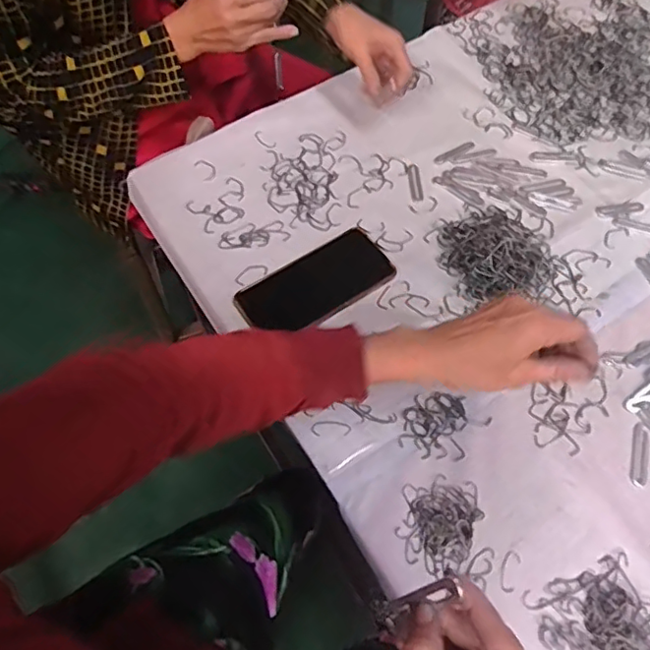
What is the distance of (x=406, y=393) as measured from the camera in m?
0.58

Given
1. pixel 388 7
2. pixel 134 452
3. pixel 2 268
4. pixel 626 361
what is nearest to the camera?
pixel 134 452

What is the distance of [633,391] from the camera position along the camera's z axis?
0.58 metres

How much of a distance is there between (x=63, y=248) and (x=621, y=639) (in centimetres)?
193.0

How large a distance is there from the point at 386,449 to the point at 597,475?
0.20m

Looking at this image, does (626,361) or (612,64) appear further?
(612,64)

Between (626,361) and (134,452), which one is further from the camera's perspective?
(626,361)

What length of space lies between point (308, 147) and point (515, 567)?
0.52m

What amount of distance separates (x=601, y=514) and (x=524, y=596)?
10.2cm

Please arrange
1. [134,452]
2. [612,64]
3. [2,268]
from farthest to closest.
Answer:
[2,268] > [612,64] > [134,452]

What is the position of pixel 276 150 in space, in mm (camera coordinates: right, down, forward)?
(-62, -224, 716)

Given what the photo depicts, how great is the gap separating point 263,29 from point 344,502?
0.51m

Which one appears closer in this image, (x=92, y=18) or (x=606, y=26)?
(x=92, y=18)

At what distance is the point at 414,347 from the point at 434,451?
0.17m

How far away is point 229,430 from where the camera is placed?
1.421ft

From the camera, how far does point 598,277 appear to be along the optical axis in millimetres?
637

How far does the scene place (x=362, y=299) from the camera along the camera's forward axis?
618 millimetres

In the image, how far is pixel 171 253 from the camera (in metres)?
0.66

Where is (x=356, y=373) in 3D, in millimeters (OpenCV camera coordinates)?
(22, 34, 416)

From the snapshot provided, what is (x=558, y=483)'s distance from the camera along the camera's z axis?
0.54 meters

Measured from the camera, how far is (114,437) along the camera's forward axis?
33.9 centimetres

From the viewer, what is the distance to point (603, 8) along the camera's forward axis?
0.85 m

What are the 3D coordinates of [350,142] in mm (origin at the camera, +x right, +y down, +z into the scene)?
(33, -238, 722)
